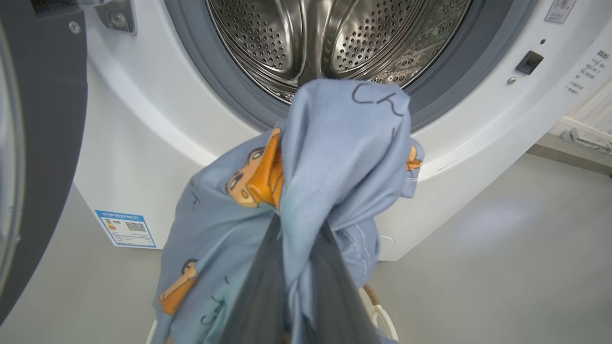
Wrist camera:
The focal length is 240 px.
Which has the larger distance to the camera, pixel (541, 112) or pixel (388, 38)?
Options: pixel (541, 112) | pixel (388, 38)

pixel (388, 38)

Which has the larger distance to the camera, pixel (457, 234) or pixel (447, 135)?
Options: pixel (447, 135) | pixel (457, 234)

pixel (457, 234)

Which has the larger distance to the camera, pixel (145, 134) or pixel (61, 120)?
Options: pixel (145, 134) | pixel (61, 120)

pixel (145, 134)

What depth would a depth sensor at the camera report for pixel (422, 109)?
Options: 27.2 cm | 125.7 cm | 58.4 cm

27.2 cm

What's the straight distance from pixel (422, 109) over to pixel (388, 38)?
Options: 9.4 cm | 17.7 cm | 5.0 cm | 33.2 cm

33.2 cm

